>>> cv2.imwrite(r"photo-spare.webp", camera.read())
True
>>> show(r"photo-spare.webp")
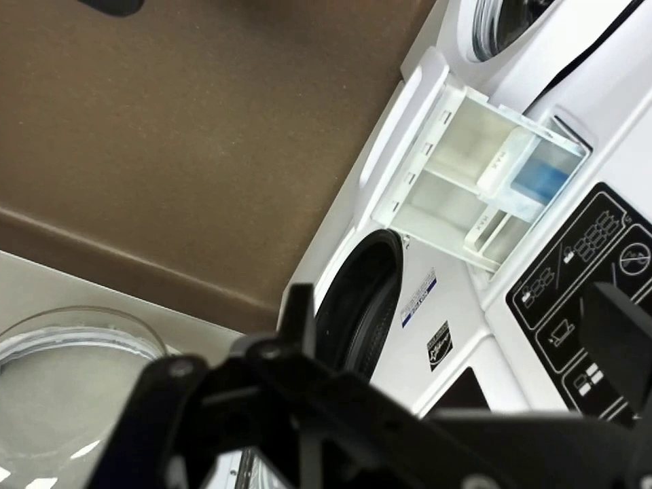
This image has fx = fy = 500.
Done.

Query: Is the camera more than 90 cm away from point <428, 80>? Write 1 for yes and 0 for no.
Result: 0
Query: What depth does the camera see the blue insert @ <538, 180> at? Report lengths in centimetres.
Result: 37.4 cm
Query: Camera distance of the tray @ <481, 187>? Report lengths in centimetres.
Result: 39.0 cm
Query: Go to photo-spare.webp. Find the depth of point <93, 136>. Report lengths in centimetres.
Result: 109.0 cm
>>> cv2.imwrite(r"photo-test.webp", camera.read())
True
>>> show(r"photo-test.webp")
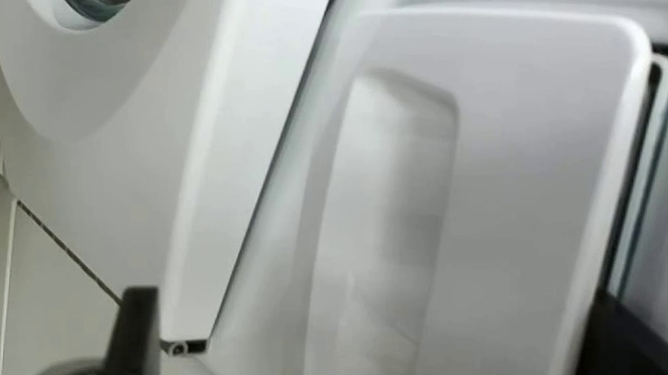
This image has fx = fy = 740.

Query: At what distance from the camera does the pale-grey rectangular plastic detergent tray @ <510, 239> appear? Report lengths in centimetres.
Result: 19.0 cm
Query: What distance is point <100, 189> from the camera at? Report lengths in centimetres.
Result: 32.9 cm
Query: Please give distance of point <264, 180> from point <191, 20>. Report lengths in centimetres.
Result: 6.4 cm
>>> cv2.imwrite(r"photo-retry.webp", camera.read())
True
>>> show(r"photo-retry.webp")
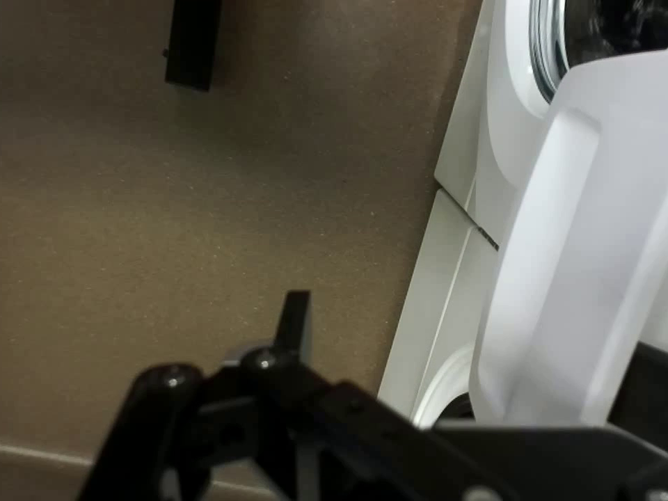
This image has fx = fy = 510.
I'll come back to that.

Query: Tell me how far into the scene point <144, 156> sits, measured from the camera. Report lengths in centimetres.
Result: 80.9 cm
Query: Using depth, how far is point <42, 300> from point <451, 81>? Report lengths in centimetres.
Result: 76.3 cm
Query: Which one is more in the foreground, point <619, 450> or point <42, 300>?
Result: point <619, 450>
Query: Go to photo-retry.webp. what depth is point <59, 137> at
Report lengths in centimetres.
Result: 80.3 cm
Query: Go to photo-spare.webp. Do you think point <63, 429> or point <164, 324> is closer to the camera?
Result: point <63, 429>
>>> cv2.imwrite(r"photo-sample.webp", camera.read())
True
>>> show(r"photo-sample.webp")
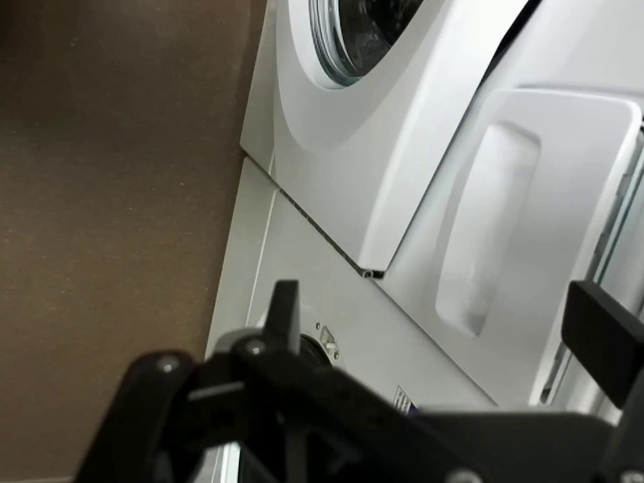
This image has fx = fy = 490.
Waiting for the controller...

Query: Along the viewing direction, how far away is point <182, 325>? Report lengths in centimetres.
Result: 91.1 cm
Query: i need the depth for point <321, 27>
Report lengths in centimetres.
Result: 48.1 cm
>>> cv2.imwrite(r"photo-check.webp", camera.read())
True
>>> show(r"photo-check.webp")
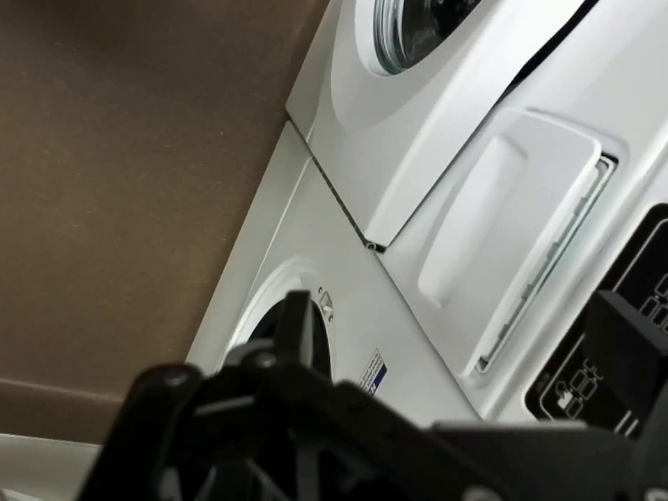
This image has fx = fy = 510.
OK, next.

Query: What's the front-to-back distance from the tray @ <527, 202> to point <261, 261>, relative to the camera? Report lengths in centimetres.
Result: 49.1 cm
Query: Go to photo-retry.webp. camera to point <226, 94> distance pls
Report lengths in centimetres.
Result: 77.7 cm
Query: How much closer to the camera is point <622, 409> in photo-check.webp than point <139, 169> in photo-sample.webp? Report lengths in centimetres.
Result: 58.6 cm
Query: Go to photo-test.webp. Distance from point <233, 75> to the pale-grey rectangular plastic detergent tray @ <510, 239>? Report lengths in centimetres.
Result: 11.5 cm
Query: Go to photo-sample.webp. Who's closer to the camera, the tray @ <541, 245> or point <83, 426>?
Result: the tray @ <541, 245>
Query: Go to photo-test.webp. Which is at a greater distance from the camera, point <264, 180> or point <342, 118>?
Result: point <264, 180>
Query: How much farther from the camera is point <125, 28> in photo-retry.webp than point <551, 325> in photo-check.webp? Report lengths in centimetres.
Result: 50.1 cm
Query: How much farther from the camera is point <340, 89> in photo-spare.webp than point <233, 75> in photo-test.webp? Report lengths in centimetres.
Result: 75.9 cm
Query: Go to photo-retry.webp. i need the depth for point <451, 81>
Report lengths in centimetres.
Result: 76.3 cm
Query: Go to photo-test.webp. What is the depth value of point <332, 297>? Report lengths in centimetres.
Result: 24.3 cm
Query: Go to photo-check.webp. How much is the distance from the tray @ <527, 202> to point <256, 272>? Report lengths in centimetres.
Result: 55.9 cm
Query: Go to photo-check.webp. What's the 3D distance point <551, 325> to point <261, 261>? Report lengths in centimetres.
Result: 55.7 cm
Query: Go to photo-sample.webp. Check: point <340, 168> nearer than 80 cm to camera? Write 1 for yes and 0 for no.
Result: 1
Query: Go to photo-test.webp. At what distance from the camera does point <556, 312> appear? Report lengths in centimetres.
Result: 17.7 cm
